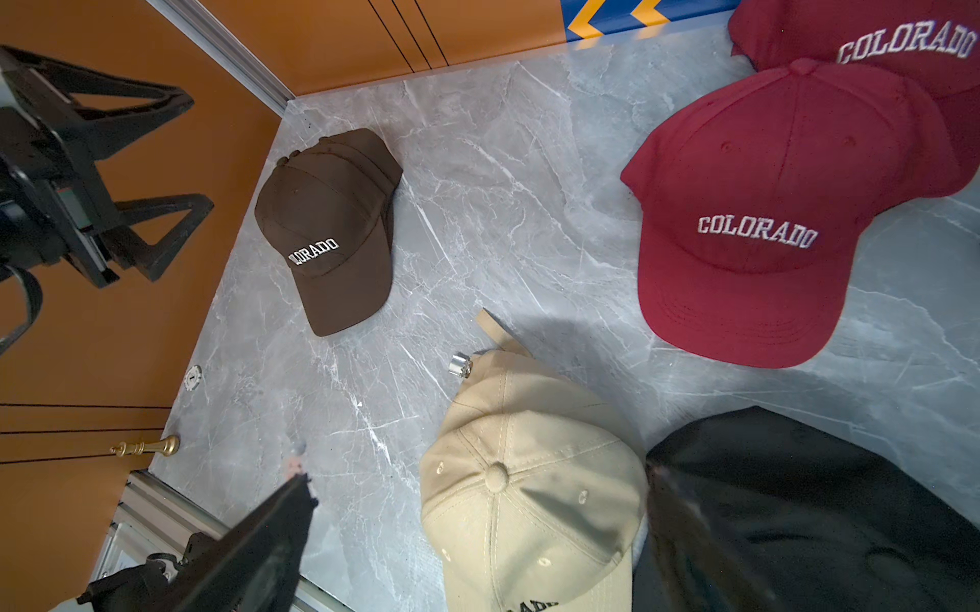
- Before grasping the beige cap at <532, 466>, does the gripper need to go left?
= no
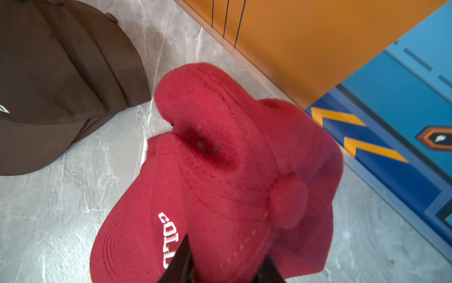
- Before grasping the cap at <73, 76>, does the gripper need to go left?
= yes
